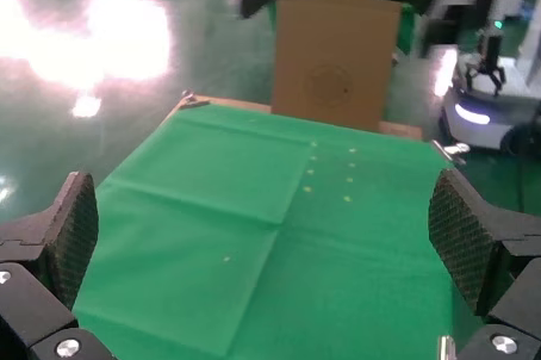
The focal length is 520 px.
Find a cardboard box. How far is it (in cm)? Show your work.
Location: (334, 66)
Opposite edges: (274, 48), (391, 66)
Apparent size = sqrt((391 - 274)**2 + (66 - 48)**2) = 118 px
Real size ~ 41.5 cm
Depth = focal length * real size / apparent size = 520 * 41.5 / 118 = 182.9 cm
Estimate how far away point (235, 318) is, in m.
0.692
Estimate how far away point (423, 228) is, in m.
0.870
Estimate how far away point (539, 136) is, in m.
2.359
